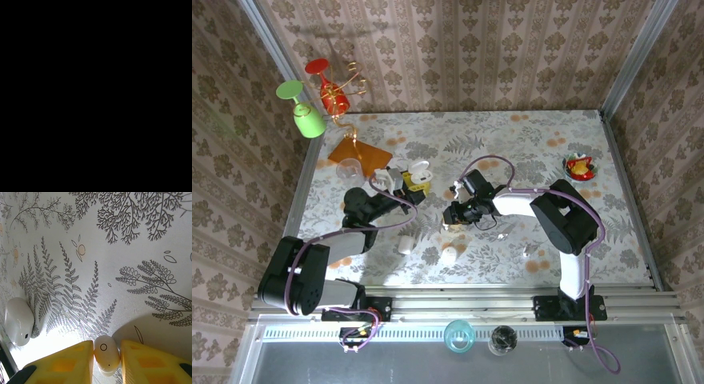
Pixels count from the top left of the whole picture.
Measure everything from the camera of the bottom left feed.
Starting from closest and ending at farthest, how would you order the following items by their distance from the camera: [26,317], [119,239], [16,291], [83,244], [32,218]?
[119,239], [83,244], [32,218], [26,317], [16,291]

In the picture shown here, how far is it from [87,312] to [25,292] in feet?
0.375

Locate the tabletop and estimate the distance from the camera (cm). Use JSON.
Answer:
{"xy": [144, 252], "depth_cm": 7.8}

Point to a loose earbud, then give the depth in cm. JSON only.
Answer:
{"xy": [106, 354], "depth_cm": 8.9}

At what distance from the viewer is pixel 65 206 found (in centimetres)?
11.7

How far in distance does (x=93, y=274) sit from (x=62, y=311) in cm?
5.5

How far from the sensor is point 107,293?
0.100 meters

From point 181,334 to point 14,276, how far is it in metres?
0.210

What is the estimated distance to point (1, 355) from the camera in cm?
32.5

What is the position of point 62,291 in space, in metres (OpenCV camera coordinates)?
(-0.028, 0.003, 0.136)

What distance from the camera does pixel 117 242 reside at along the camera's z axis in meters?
0.088

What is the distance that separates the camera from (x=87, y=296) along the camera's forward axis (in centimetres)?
11.4

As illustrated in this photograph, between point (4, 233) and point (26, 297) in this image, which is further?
point (4, 233)

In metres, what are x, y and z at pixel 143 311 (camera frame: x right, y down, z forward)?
(0.026, 0.013, 0.083)

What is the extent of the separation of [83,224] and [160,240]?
0.183 feet

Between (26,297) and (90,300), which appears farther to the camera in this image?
(26,297)

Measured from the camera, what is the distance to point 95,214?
0.318ft

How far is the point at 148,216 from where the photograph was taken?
0.241 ft

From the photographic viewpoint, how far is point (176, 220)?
6.5cm
